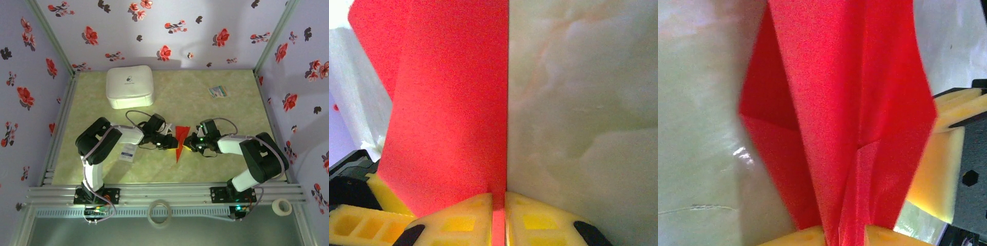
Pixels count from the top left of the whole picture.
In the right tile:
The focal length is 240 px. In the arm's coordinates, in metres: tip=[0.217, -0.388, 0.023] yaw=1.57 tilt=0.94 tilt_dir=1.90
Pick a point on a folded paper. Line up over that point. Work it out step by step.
Folded paper: at (843, 110)
Spot straight below the gripper: (846, 221)
Error right in the picture ≈ -0.005 m
Error up in the picture ≈ 0.044 m
Picture right, in the arm's axes = (cos(yaw), sin(yaw)) = (cos(1.57), sin(1.57)) = (0.001, 1.000)
Picture up, in the arm's axes = (-sin(yaw), cos(yaw)) = (-1.000, 0.001)
Move = error right * picture right + error up * picture up = -0.005 * (0.001, 1.000) + 0.044 * (-1.000, 0.001) = (-0.044, -0.005) m
Target = tip + move = (0.217, -0.388) + (-0.044, -0.005) = (0.173, -0.393) m
Distance to move = sqrt((-0.044)^2 + (-0.005)^2) = 0.044 m
Lined up before moving (within 0.02 m)? 0.044 >= 0.02, so no
